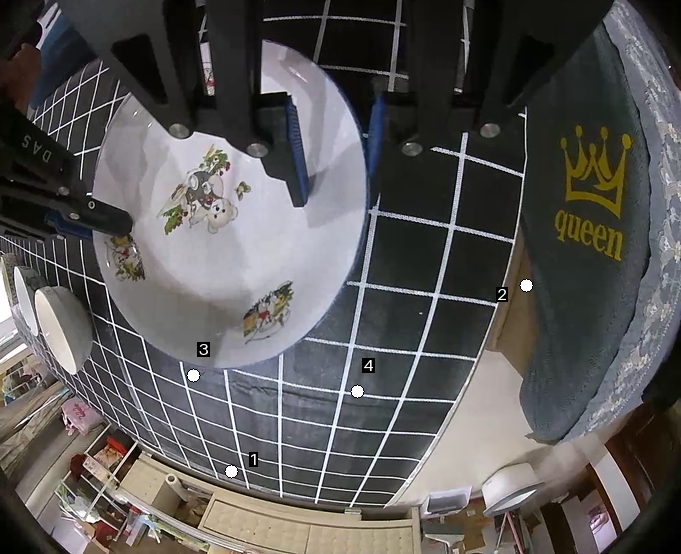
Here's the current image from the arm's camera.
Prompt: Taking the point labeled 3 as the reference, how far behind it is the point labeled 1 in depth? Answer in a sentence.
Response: The point labeled 1 is more remote from the camera than the point labeled 3 by 4.9 cm.

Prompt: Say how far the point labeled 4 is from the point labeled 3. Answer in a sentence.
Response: The point labeled 4 and the point labeled 3 sit about 15.4 cm from each other.

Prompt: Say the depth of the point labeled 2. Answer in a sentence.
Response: The z-distance from the camera to the point labeled 2 is 40.1 cm.

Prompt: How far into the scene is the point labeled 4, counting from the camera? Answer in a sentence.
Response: Measured from the camera, the point labeled 4 is 19.2 cm away.

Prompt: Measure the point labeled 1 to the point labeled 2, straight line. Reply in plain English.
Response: Straight-line distance, the point labeled 1 to the point labeled 2: 58.2 cm.

